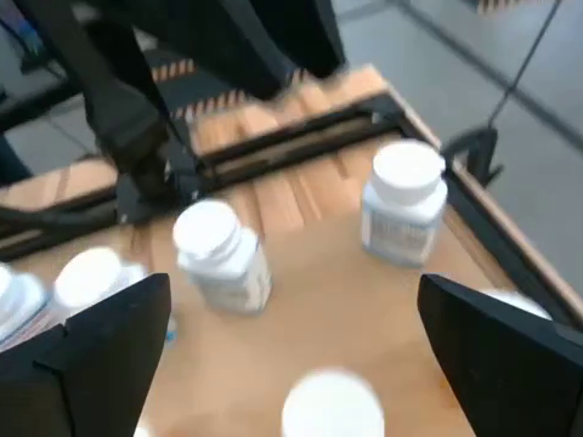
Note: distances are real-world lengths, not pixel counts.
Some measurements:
Question: how far away is point 572,325 from point 375,123
Answer: The vector from point 375,123 to point 572,325 has a length of 0.346 m.

Question: the depth at point 338,365?
Answer: From the viewpoint of this photo, point 338,365 is 0.260 m away.

Question: How much distance separates the camera from point 266,245?
Answer: From the lens, point 266,245 is about 0.328 m away.

